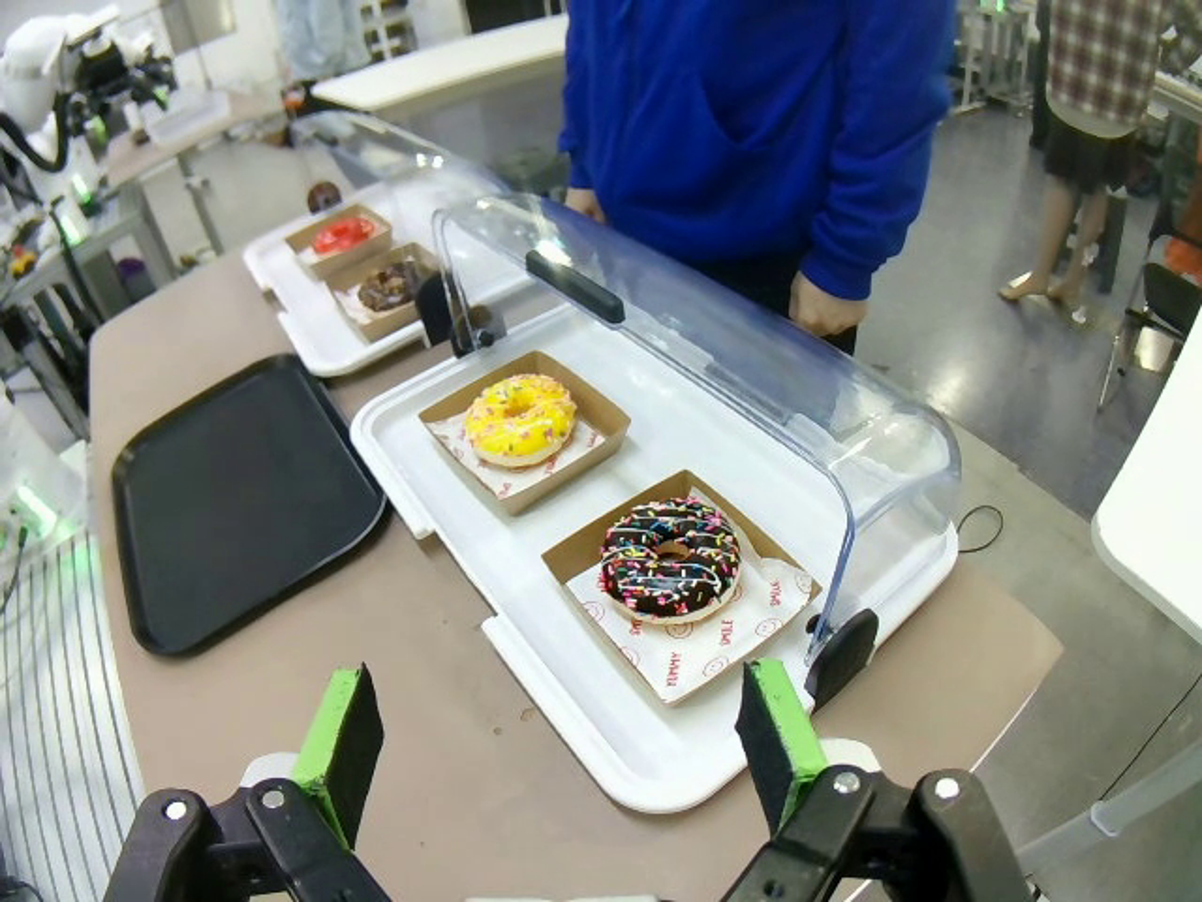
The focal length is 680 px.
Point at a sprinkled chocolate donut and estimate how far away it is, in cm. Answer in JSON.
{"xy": [669, 555], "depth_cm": 44.1}
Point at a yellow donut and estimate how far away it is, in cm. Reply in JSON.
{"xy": [523, 418], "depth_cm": 55.5}
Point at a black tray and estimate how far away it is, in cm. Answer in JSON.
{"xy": [245, 493], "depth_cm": 58.2}
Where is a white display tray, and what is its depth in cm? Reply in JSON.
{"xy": [658, 756], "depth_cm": 38.4}
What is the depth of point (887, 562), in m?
0.36
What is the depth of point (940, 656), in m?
0.41
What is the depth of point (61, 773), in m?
0.50
